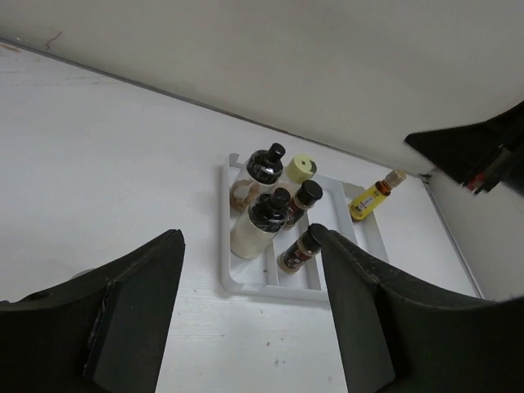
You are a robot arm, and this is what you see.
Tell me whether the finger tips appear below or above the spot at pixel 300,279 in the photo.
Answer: above
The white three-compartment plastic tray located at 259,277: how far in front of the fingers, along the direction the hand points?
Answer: roughly 0.147 metres
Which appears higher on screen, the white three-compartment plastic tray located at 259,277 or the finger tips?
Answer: the finger tips
